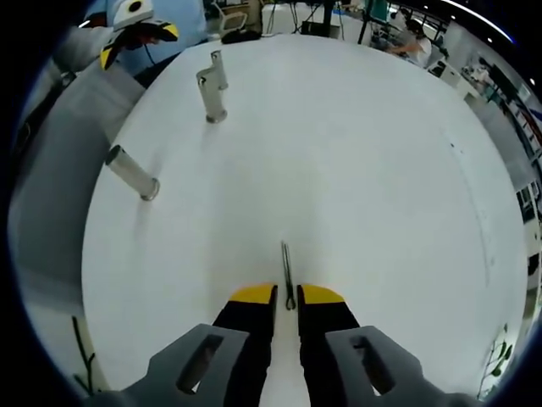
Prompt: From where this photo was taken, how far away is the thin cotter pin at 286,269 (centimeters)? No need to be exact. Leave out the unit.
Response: 13

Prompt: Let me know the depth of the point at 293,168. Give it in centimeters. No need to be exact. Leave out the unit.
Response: 16

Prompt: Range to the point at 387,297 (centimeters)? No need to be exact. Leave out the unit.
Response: 12

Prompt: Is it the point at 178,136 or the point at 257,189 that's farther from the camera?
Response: point at 178,136

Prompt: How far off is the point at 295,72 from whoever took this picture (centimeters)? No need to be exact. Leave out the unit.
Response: 24

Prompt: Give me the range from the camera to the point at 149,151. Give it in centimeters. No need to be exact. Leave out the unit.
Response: 17

